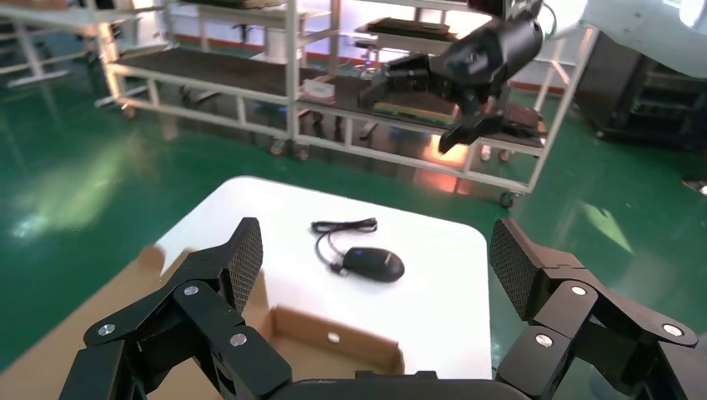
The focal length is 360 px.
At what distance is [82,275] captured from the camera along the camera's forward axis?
149.0 cm

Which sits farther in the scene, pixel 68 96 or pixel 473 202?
pixel 68 96

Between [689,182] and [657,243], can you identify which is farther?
[689,182]

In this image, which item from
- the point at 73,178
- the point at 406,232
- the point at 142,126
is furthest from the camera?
the point at 142,126

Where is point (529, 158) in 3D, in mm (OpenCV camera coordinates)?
(1317, -344, 2716)

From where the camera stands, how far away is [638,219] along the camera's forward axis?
2186mm

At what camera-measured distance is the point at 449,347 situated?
52.9 centimetres

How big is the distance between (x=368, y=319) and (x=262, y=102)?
2705mm

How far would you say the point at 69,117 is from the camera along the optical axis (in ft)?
8.34

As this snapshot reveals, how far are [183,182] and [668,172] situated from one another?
350.6 cm

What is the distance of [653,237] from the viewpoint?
6.754 feet

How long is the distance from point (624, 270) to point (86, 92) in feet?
12.76

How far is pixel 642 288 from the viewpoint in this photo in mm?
1698

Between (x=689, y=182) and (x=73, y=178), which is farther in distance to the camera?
(x=689, y=182)

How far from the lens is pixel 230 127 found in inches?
105.47

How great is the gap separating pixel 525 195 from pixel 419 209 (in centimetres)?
76.1

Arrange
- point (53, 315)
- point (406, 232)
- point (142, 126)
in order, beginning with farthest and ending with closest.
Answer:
point (142, 126)
point (53, 315)
point (406, 232)

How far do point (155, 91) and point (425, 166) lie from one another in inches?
74.33

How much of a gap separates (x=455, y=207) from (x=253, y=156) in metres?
1.32

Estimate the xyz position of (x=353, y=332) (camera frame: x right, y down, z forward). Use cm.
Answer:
(-0.2, 16.8, 47.3)

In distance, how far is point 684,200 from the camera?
2459mm

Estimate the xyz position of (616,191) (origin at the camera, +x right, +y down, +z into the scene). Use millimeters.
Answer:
(1795, -91, 2464)

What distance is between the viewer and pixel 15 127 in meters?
2.34
